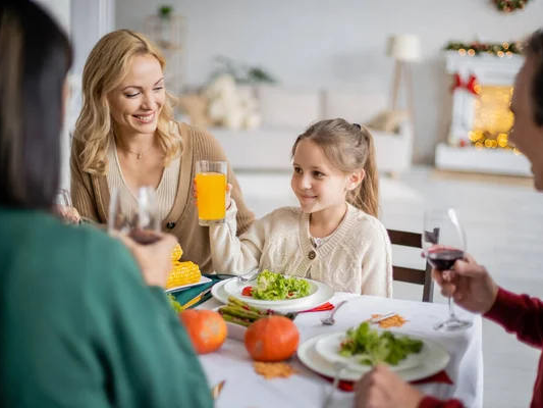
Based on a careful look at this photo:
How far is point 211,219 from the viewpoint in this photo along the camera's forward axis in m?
1.94

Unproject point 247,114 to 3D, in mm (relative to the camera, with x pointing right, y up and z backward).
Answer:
(-316, 1155, -8508)

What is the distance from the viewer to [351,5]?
9.46 meters

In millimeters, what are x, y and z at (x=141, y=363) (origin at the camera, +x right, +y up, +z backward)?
(-162, -198, -819)

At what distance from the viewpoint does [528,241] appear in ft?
17.8

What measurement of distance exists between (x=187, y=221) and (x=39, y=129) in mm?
1576

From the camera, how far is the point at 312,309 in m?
1.61

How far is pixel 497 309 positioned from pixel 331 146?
82 cm

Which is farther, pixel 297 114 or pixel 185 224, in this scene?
pixel 297 114

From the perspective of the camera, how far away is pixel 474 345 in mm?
1475

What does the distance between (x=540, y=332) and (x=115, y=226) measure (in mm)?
968

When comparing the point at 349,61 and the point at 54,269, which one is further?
the point at 349,61

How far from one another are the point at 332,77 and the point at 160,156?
25.0 feet

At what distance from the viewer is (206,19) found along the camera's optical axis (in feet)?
32.2

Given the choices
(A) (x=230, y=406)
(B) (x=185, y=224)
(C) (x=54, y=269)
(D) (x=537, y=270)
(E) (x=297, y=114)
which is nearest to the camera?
(C) (x=54, y=269)

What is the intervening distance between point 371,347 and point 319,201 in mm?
860

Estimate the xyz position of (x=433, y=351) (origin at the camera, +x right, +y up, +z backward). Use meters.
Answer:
(0.32, -0.30, -1.31)

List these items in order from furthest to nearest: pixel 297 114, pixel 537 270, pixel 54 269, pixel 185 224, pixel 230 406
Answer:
pixel 297 114, pixel 537 270, pixel 185 224, pixel 230 406, pixel 54 269

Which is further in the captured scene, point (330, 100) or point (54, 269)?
point (330, 100)

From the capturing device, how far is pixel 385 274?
81.9 inches

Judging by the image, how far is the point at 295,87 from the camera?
9.35 meters

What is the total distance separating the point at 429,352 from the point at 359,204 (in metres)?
1.06

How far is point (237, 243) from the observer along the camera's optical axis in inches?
83.1
